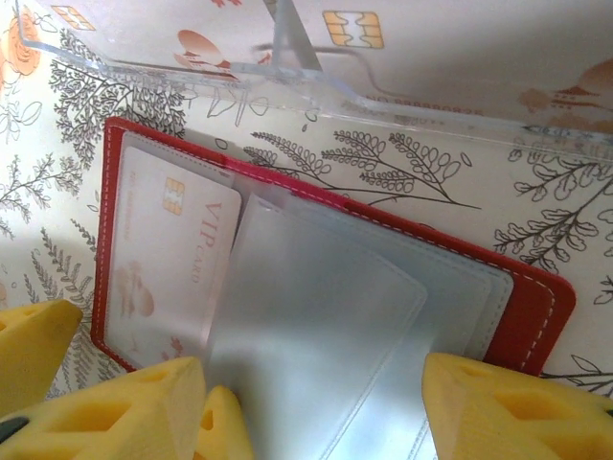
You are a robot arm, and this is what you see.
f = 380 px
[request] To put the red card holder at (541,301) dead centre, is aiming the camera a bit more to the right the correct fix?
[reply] yes
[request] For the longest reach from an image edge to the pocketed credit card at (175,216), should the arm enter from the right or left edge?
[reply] right
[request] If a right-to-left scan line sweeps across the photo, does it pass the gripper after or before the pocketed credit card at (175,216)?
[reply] before
